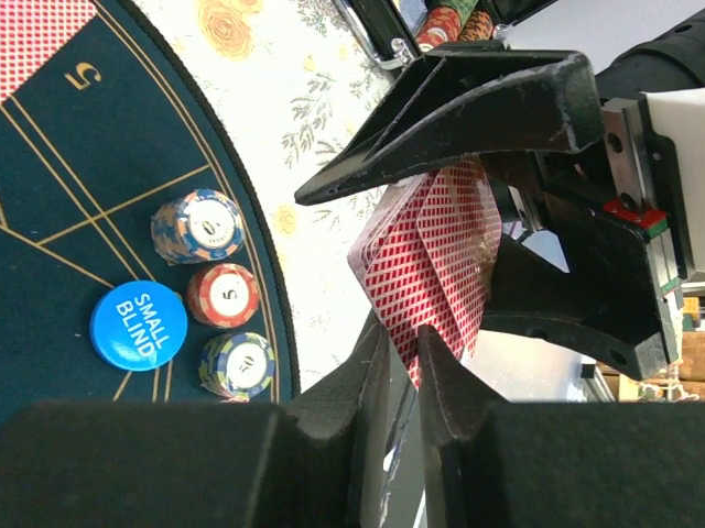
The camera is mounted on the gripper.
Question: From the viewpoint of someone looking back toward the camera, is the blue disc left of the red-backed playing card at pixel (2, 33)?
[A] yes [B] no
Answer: A

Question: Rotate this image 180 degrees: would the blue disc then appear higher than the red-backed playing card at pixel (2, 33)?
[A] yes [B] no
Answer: A

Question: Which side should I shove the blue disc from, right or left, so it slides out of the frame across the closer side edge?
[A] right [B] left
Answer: A

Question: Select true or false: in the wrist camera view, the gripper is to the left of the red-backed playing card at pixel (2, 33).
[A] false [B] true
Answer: A

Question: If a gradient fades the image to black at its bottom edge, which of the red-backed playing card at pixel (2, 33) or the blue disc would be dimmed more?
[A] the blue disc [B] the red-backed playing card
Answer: A

